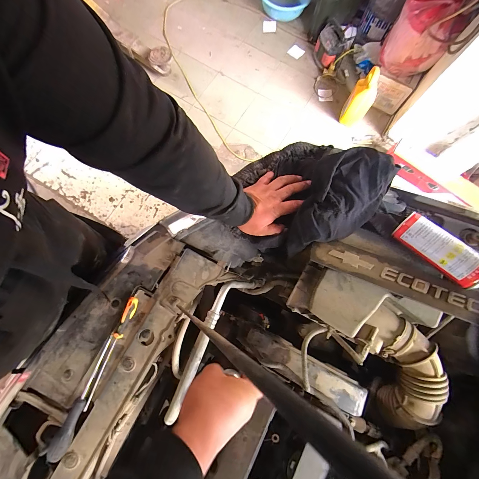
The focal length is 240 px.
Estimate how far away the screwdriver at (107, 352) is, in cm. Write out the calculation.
Edge pixels: (138, 298), (83, 408)
Physical size across the view: about 24.9 cm
Size in the image = sqrt((138 - 83)^2 + (408 - 298)^2) = 123 px
Distance from the camera = focal length * physical size / size in the image = 240 * 24.9 / 123 = 48.6 cm
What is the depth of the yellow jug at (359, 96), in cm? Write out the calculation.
Edge pixels: (379, 67), (345, 126)
Physical size across the view: about 40.3 cm
Size in the image = sqrt((379 - 345)^2 + (126 - 67)^2) = 68 px
Distance from the camera = focal length * physical size / size in the image = 240 * 40.3 / 68 = 142.2 cm
